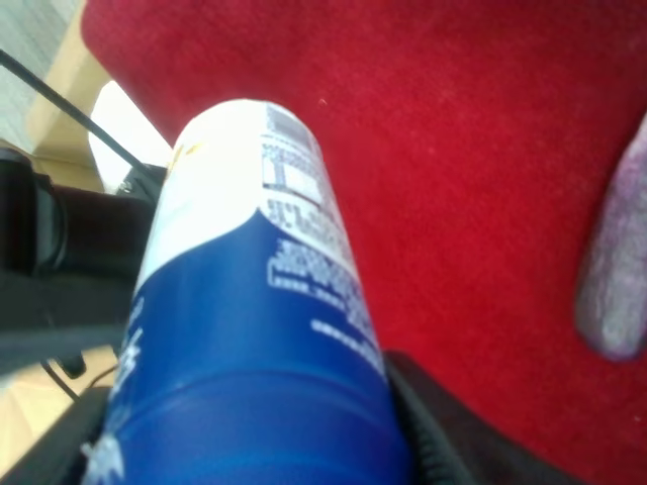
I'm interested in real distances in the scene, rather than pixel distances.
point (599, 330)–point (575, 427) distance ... 79 millimetres
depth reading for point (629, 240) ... 327 millimetres
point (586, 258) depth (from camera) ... 343 millimetres
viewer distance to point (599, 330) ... 331 millimetres
